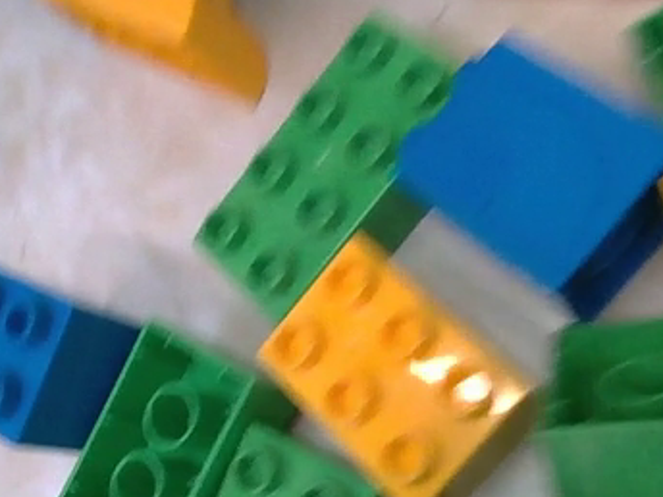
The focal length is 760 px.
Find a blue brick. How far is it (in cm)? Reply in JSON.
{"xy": [540, 166], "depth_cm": 12.6}
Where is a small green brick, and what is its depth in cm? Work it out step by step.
Position in the image: (318, 185)
Opposite edges: (252, 295), (441, 58)
Size in pixels = √((441 - 252)² + (295 - 58)²) = 303 px
True size ≈ 6.1 cm
Depth = focal length · true size / size in pixels = 760 · 6.1 / 303 = 15.3 cm
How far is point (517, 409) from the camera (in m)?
0.14
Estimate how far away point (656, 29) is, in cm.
13.1
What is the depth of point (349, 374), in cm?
14.5
